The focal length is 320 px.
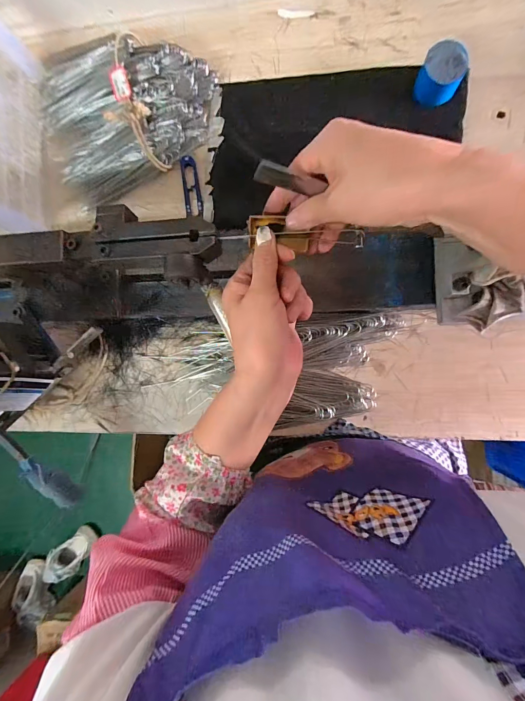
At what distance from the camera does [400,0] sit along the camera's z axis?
415 mm

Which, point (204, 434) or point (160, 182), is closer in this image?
point (204, 434)

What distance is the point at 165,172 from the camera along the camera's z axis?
1.455 feet

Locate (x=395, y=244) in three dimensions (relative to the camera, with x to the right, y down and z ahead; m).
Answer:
(0.152, -0.121, 0.365)

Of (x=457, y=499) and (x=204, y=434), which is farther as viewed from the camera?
(x=204, y=434)

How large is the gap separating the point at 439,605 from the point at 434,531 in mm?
44

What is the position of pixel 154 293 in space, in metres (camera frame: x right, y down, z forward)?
(-0.141, -0.074, 0.417)

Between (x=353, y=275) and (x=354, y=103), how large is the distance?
234mm

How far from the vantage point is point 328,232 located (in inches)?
10.96

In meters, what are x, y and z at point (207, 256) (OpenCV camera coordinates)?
(-0.050, -0.085, 0.287)

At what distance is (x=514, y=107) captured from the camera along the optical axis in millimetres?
393

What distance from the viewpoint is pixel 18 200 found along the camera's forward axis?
0.43 metres

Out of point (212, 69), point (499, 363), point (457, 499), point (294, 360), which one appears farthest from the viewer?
point (212, 69)

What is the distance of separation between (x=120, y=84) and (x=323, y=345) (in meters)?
0.42

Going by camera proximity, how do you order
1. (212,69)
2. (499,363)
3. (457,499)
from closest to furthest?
(457,499), (499,363), (212,69)

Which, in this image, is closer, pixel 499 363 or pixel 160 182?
pixel 499 363

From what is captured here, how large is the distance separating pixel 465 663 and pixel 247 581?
0.339ft

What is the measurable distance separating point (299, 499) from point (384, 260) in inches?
10.93

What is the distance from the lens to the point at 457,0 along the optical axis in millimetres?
401

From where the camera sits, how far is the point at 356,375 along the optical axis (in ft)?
1.35

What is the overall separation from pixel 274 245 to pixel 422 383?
270 mm

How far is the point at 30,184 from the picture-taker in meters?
0.45

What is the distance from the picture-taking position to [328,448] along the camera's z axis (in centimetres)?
33.1
